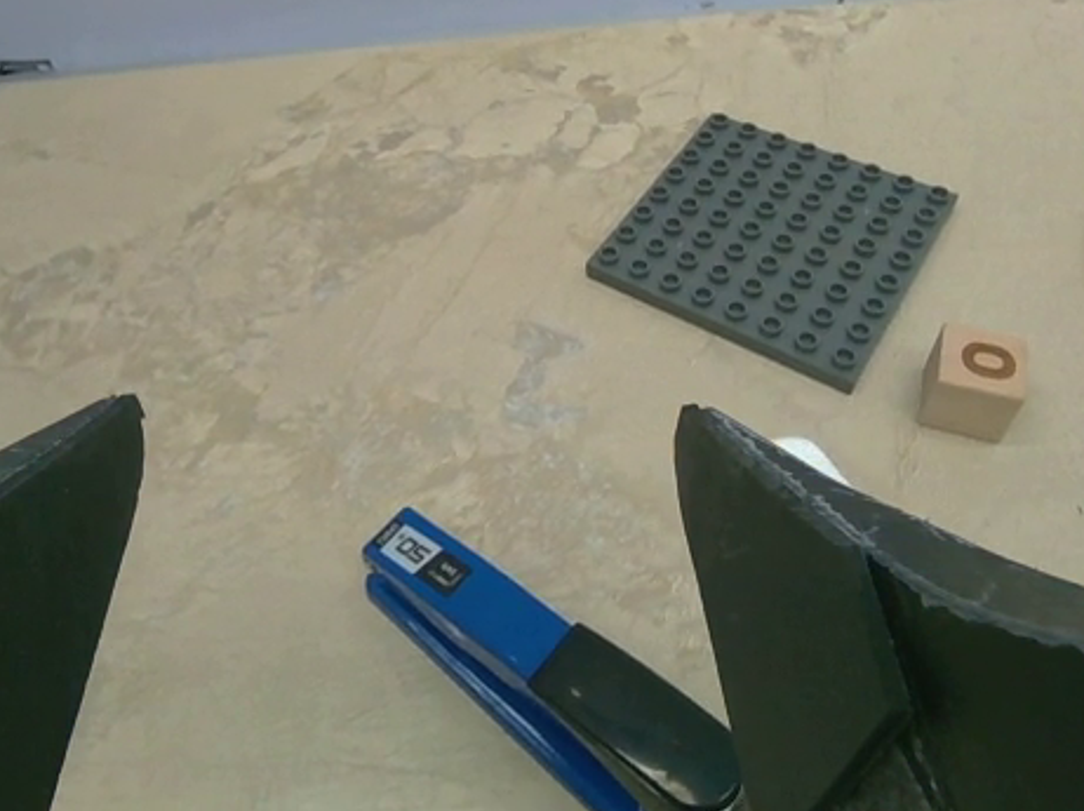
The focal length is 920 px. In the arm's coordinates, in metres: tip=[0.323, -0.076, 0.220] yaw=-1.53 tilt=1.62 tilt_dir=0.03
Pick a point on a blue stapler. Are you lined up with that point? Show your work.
Blue stapler: at (626, 744)
Going straight down, the gripper lands at: (511, 797)
Gap right in the image ≈ 0.036 m
Gap up in the image ≈ -0.003 m
Image right, in the arm's axes = (cos(yaw), sin(yaw)) = (cos(-1.53), sin(-1.53)) = (0.041, -0.999)
Image up, in the arm's axes = (-sin(yaw), cos(yaw)) = (0.999, 0.041)
Move = gap right · image right + gap up · image up = 0.036 · (0.041, -0.999) + (-0.003) · (0.999, 0.041) = (-0.002, -0.036) m
Target = tip + move = (0.323, -0.076) + (-0.002, -0.036) = (0.321, -0.112) m
Length of the move = √((-0.002)² + (-0.036)²) = 0.036 m
Lined up (within 0.02 m)? 0.036 ≥ 0.02, so no
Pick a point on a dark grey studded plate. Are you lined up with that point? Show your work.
Dark grey studded plate: at (767, 238)
Going straight down, the gripper lands at: (511, 797)
Gap right in the image ≈ 0.131 m
Gap up in the image ≈ 0.225 m
Image right, in the arm's axes = (cos(yaw), sin(yaw)) = (cos(-1.53), sin(-1.53)) = (0.041, -0.999)
Image up, in the arm's axes = (-sin(yaw), cos(yaw)) = (0.999, 0.041)
Move = gap right · image right + gap up · image up = 0.131 · (0.041, -0.999) + 0.225 · (0.999, 0.041) = (0.230, -0.122) m
Target = tip + move = (0.323, -0.076) + (0.230, -0.122) = (0.553, -0.198) m
Length of the move = √(0.230² + (-0.122)²) = 0.260 m
Lined up (within 0.02 m)? 0.260 ≥ 0.02, so no
